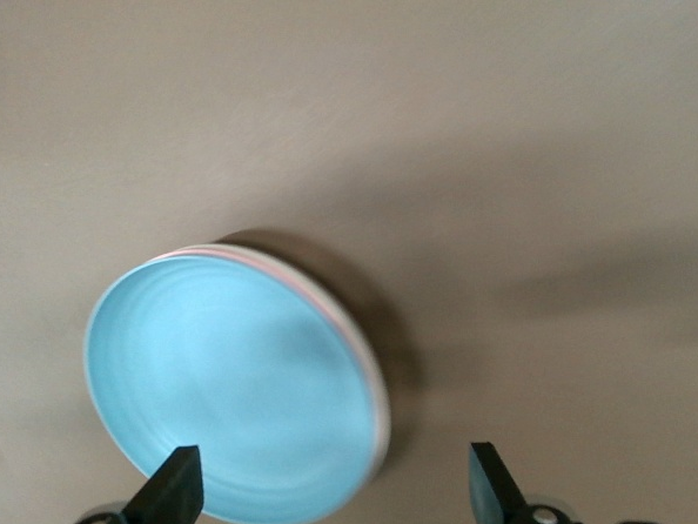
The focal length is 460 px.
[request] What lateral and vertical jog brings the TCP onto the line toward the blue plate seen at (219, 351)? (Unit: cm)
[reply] Left by 8.4 centimetres, up by 0.0 centimetres
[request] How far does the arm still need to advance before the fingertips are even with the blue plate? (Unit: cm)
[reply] 13.4 centimetres
